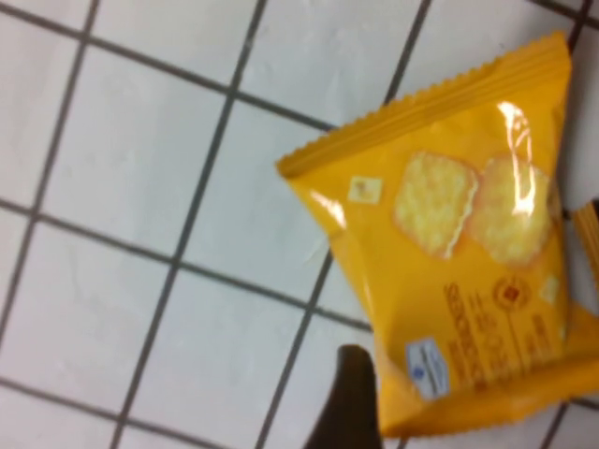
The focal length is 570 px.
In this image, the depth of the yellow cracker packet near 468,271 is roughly 14.8 centimeters.
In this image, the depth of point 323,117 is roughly 15.7 centimeters.
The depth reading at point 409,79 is 15.5 centimeters.
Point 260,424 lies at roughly 17.4 centimeters from the camera.
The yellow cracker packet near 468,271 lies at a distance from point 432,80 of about 5.2 centimeters.
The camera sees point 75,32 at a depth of 15.3 centimeters.
